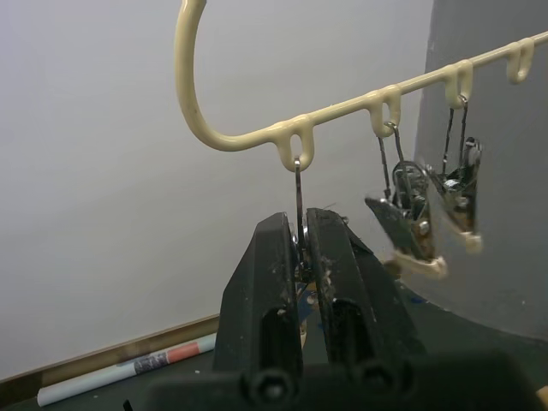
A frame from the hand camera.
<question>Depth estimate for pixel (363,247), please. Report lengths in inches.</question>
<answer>Pixel (363,247) sits about 3.2 inches away.</answer>
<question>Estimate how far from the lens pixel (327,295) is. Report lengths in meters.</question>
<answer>Maybe 0.067 meters.</answer>
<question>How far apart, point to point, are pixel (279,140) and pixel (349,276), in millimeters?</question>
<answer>They're about 71 millimeters apart.</answer>
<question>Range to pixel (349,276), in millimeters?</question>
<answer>70 millimeters.</answer>
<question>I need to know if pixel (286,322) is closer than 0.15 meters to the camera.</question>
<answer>yes</answer>
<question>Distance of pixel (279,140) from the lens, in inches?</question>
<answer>That's 5.0 inches.</answer>
